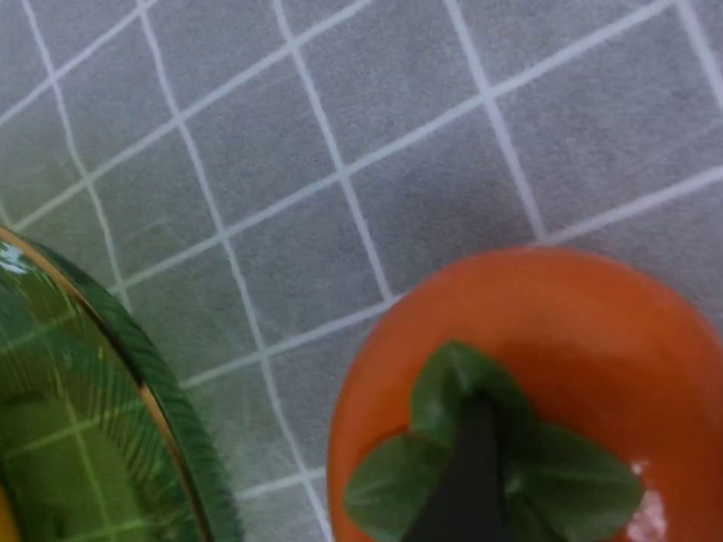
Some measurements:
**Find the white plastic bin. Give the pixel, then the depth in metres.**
I don't see any white plastic bin in this image.

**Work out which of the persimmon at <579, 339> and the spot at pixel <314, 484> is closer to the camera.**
Out of the persimmon at <579, 339> and the spot at pixel <314, 484>, closest to the camera is the persimmon at <579, 339>.

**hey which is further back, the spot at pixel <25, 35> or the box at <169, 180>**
This photo doesn't show any box.

